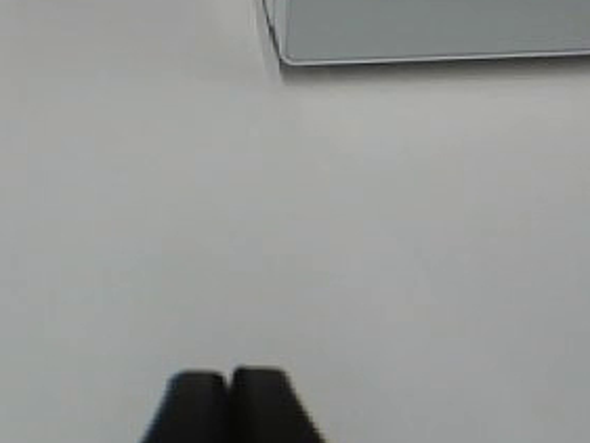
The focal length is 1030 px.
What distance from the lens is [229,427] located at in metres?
0.10

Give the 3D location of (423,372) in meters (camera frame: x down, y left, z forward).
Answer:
(0.060, -0.051, 0.421)

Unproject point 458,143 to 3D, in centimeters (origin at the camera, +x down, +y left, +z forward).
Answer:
(-3.8, -7.8, 50.4)

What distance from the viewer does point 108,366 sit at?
1.345 ft

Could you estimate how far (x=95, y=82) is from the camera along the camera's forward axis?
20.22 inches

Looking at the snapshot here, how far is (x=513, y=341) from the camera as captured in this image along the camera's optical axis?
434 mm

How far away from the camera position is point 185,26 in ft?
1.79

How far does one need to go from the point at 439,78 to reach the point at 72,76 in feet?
0.61

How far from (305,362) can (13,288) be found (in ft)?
0.41

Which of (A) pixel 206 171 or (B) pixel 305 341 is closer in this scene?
(B) pixel 305 341

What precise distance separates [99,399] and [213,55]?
208mm

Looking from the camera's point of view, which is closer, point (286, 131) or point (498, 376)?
point (498, 376)

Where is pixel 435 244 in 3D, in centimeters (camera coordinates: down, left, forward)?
(1.0, -6.2, 46.3)

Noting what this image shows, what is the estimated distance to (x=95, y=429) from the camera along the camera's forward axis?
0.39 metres

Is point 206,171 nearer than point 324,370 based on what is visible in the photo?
No

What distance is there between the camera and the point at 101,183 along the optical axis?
0.47 m

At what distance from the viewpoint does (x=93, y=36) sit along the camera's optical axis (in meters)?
0.54

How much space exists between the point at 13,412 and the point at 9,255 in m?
0.08

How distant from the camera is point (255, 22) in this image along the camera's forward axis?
1.815 feet

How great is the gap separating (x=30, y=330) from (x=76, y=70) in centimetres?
15.8

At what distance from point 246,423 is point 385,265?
353 millimetres
